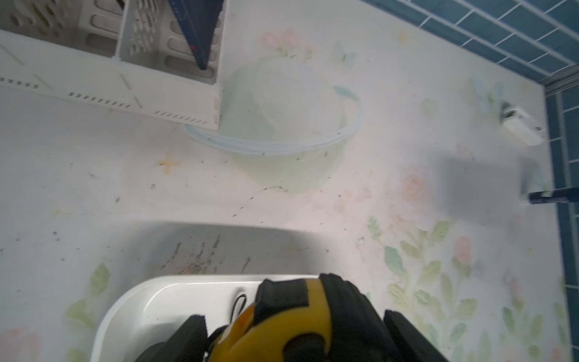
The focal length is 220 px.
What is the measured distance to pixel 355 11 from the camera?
407 mm

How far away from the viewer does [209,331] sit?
0.255 metres

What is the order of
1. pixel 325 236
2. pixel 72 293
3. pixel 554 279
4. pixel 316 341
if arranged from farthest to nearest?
pixel 554 279 > pixel 325 236 > pixel 72 293 > pixel 316 341

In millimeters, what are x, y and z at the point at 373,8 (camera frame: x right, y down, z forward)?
(155, -297, 423)

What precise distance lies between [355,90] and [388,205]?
7.45 inches

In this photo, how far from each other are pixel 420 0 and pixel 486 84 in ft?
0.782

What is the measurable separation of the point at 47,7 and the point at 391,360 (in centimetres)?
36.1

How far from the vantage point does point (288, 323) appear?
64 mm

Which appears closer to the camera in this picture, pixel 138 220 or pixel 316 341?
pixel 316 341

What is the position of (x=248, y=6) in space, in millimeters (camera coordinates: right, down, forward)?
(-59, -238, 337)

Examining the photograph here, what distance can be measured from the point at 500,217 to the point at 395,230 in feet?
0.923

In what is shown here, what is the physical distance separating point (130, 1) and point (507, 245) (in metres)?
0.694

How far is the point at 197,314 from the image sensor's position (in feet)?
0.833

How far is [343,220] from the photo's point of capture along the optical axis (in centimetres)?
33.5

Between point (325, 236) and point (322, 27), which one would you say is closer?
point (325, 236)

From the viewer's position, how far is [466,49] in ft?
1.768

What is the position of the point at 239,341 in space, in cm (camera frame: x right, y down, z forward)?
(-1.5, 4.6, 6.7)

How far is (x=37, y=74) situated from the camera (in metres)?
0.208

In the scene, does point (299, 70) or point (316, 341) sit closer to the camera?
point (316, 341)

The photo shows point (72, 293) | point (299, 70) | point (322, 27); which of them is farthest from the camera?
point (322, 27)

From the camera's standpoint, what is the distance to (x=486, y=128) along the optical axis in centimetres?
48.2

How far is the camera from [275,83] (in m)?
0.332

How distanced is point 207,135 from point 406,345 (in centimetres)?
28.1
